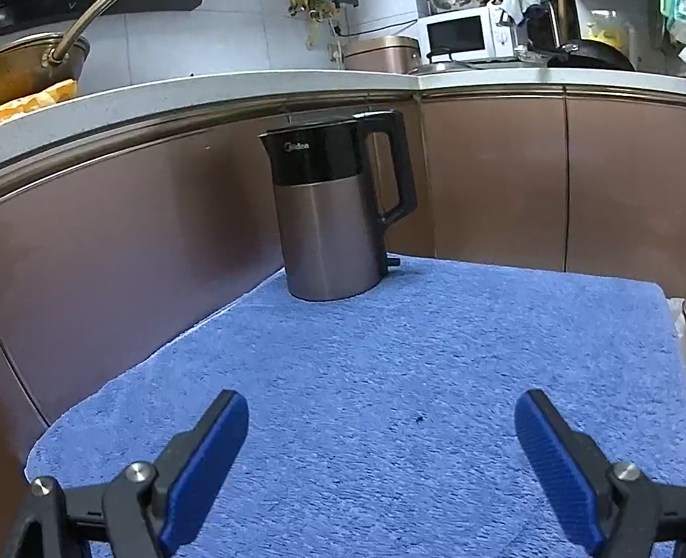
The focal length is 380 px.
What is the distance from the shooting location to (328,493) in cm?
24.2

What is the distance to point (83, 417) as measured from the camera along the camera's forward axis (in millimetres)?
346

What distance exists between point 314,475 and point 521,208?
1.030 metres

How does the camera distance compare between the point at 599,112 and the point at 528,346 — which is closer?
the point at 528,346

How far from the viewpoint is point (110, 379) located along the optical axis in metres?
0.420

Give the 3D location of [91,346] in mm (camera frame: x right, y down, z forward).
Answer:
(-319, 81, 396)

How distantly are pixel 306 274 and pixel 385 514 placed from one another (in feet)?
1.171

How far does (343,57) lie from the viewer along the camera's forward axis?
1424 mm

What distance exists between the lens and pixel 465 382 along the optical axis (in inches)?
12.74

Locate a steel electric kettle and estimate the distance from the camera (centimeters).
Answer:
(332, 217), 49.3 centimeters

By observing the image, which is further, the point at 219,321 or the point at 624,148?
the point at 624,148

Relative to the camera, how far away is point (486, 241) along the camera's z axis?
1156mm

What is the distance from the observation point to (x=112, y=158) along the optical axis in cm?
39.7

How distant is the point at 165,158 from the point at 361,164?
270 mm

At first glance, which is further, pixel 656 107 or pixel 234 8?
pixel 234 8

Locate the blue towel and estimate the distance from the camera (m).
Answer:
(387,366), 0.368 m

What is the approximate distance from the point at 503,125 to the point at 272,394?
985 mm

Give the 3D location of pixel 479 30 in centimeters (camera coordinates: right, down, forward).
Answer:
(53.6, -104.8, 126.2)

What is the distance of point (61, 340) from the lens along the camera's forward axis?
1.183ft
